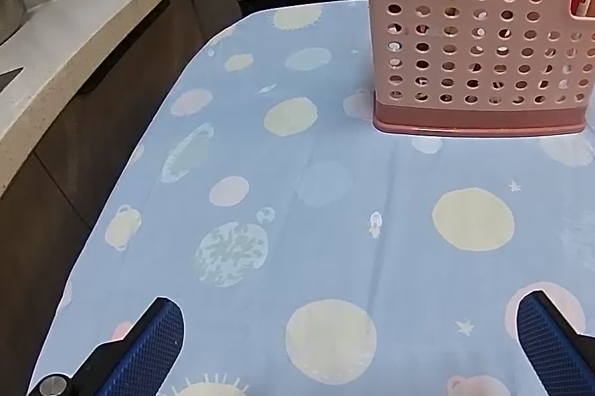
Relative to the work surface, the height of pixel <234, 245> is 0 mm.
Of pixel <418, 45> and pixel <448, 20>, pixel <448, 20> is higher.
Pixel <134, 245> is 0 mm above the work surface.
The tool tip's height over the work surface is 96 mm.
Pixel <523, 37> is 86 mm above the work surface.
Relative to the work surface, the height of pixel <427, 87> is 41 mm.
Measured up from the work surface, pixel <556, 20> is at 100 mm.
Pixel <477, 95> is 35 mm above the work surface.
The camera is 214 mm above the work surface.
